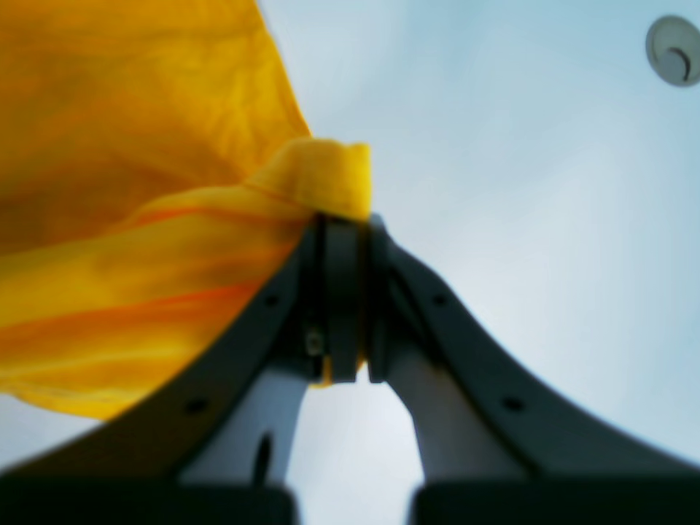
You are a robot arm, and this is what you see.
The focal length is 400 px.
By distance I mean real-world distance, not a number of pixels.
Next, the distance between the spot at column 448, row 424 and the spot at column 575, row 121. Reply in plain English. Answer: It's about 360 mm.
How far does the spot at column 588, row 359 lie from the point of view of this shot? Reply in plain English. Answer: Close to 338 mm.
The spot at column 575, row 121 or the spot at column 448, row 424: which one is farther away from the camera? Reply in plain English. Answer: That's the spot at column 575, row 121.
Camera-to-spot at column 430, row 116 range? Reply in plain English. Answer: Roughly 325 mm from the viewpoint.
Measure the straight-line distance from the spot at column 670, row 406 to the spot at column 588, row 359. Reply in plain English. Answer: Somewhere around 92 mm.
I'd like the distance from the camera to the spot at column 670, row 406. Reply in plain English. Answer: Approximately 347 mm.
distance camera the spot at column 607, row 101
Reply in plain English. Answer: Somewhere near 347 mm.
